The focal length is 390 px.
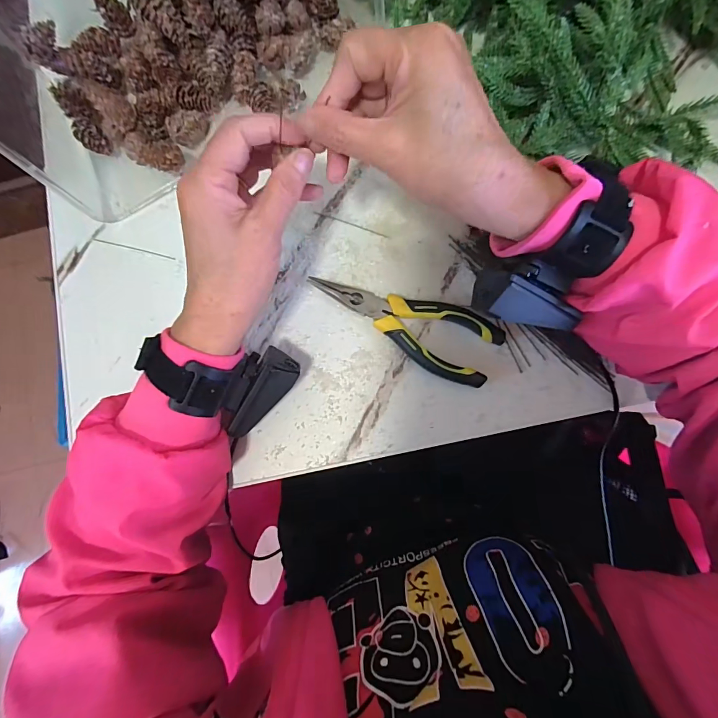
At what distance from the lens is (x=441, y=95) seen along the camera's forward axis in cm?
17.9

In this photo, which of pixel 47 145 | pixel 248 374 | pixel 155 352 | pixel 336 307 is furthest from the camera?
pixel 47 145

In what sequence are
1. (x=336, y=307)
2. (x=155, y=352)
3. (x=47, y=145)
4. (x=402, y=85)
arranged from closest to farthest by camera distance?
(x=402, y=85) < (x=155, y=352) < (x=336, y=307) < (x=47, y=145)

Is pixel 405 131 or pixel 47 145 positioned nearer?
pixel 405 131

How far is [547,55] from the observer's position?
25.8cm

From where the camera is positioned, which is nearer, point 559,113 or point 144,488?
point 144,488

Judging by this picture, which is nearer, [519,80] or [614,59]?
[614,59]

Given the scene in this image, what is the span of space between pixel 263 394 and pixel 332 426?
6.5 centimetres

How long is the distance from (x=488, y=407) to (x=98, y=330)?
358 mm

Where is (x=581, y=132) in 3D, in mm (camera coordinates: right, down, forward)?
(168, -170, 290)

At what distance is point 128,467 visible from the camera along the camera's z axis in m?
0.233

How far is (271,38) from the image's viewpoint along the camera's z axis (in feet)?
1.105

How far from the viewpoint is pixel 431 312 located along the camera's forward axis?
305 millimetres

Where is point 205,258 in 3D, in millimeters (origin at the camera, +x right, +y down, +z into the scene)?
(-87, -57, 219)

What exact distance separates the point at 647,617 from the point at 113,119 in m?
0.498

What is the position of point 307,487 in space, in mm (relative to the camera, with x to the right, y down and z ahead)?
(-67, 170, 509)

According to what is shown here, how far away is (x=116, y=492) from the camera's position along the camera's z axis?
234mm

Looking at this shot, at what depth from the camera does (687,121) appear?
30.2 cm

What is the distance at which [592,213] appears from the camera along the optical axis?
0.668ft

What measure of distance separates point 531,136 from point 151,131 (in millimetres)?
315

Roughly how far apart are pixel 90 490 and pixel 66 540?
0.037 meters

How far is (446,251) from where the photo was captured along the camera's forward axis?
32.4 cm

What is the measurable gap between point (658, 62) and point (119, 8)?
17.78 inches
